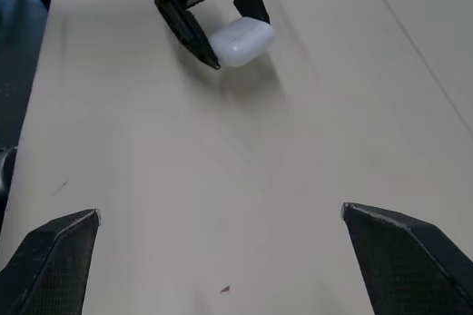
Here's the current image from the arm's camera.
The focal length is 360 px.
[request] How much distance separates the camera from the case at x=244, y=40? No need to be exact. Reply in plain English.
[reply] From the viewpoint of this photo, the case at x=244, y=40 is 28 centimeters away.
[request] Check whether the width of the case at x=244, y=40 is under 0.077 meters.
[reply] Yes
